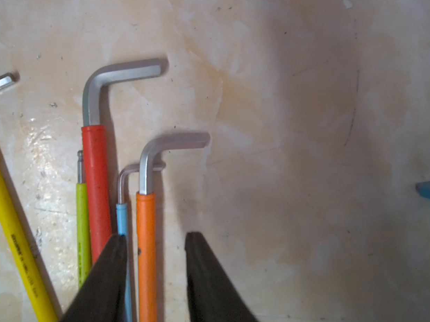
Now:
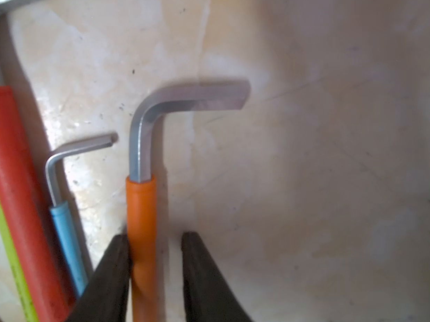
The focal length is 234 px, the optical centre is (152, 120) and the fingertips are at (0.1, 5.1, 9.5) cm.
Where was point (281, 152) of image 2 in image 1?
[258, 187]
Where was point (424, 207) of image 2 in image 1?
[345, 235]
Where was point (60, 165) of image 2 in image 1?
[126, 177]
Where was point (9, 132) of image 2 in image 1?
[101, 152]
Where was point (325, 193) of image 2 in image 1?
[284, 218]
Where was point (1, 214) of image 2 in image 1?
[82, 204]
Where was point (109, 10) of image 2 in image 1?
[166, 92]
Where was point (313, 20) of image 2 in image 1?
[277, 113]
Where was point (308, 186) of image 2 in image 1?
[273, 212]
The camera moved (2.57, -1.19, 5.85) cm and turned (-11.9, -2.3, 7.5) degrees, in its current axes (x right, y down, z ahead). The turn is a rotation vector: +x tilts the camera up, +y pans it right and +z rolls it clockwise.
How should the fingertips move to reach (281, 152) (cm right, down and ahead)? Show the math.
Match in image 1: (258, 187)
Lens distortion: small, but non-square pixels can throw off triangulation
Depth ~ 8.9 cm
Right of the camera = (x - centre x) * depth / focal length = (281 - 152) * 8.9 / 234 = 4.9 cm
Down from the camera = (y - centre y) * depth / focal length = (152 - 120) * 8.9 / 234 = 1.2 cm
Offset = (right, down, depth) - fingertips = (4.9, 1.2, 8.9) - (0.1, 5.1, 9.5) = (4.8, -3.9, -0.6) cm
Between the fingers? no
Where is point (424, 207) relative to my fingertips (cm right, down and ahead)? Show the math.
Match in image 1: (345, 235)
Lens distortion: small
With the camera's turn undone = (345, 235) rotated by (11.9, 2.3, -7.5) degrees = (358, 157)
Parallax in x = 358 - 424 = -66 px
Pixels from centre = 358 - 152 = 206 px
Depth = (focal length * move right - pixels from centre * move ahead) / parallax = (234 * 2.57 - 206 * 5.85) / (-66) = (601.38 - 1205.1) / (-66) = -603.72 / (-66) = 9.1 cm
Right of the camera = (x - centre x) * depth / focal length = (424 - 152) * 9.1 / 234 = 10.6 cm
Down from the camera = (y - centre y) * depth / focal length = (207 - 120) * 9.1 / 234 = 3.4 cm
Offset = (right, down, depth) - fingertips = (10.6, 3.4, 9.1) - (0.1, 5.1, 9.5) = (10.5, -1.7, -0.4) cm
Between the fingers? no
